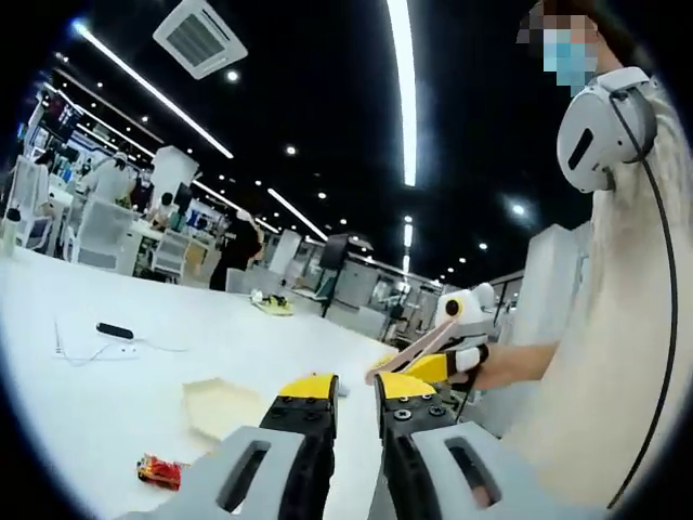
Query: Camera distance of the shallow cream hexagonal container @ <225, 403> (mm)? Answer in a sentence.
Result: The depth is 379 mm.
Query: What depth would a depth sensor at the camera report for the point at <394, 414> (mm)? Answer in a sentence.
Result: That's 67 mm.
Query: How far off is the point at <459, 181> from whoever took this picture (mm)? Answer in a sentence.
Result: The camera is 2742 mm from the point at <459, 181>.
